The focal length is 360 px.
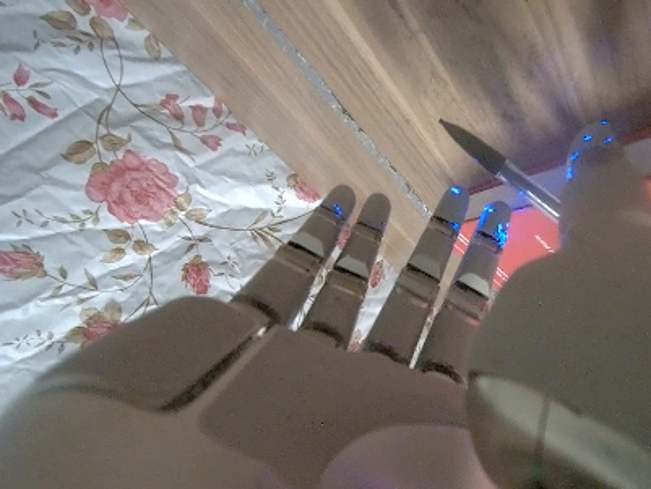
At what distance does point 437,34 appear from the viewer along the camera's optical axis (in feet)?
0.549

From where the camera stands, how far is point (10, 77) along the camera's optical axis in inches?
17.57

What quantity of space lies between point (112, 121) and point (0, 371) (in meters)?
0.278

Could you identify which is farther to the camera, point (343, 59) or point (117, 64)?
point (117, 64)

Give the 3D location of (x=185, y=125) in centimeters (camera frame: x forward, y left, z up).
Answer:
(50.8, 16.3, 13.3)

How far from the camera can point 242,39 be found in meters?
0.320

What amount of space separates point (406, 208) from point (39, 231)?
392 millimetres

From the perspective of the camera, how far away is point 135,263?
514mm

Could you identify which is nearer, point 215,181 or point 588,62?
point 588,62

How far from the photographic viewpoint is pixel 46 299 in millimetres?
482

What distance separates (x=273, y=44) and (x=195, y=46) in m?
0.153

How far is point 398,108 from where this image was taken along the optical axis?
238 mm

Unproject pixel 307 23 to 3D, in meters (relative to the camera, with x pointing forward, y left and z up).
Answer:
(0.236, 0.008, 0.123)

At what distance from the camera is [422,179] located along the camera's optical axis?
0.968ft

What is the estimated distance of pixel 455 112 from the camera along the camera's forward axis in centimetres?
20.1

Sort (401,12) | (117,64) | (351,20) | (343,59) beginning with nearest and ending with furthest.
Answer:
(401,12) → (351,20) → (343,59) → (117,64)

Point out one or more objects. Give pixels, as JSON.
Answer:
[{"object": "pencil", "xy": [500, 164]}]

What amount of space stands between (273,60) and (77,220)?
0.305 metres
